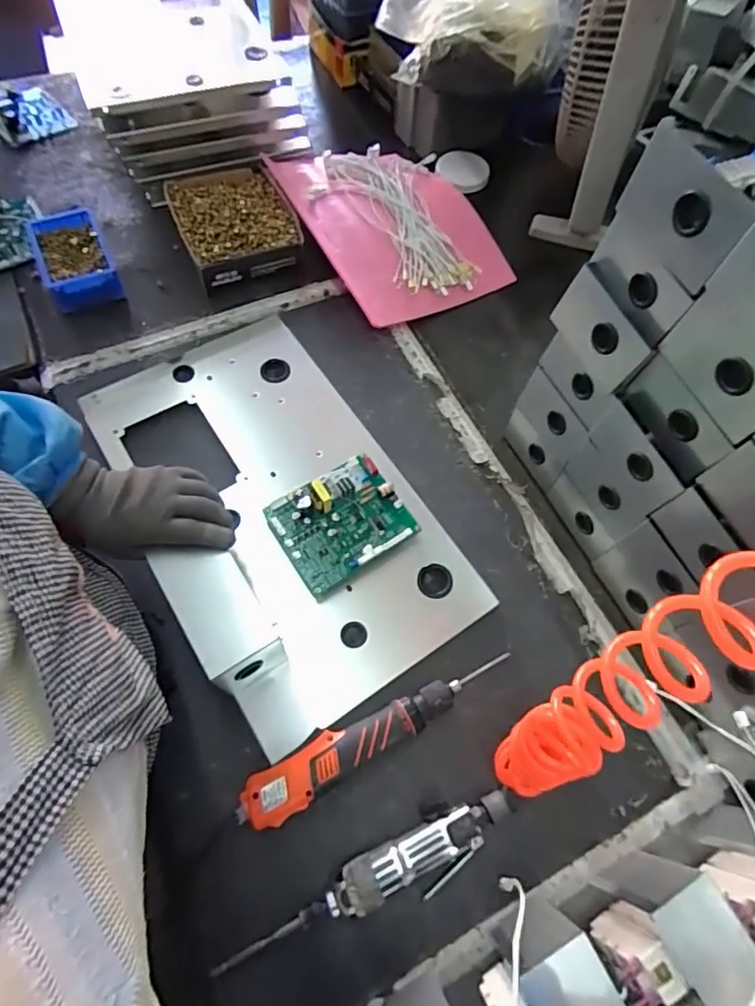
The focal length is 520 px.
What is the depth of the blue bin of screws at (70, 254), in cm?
82.9
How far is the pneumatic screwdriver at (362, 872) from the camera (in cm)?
48.6
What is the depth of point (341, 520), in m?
0.599
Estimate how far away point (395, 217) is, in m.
0.822
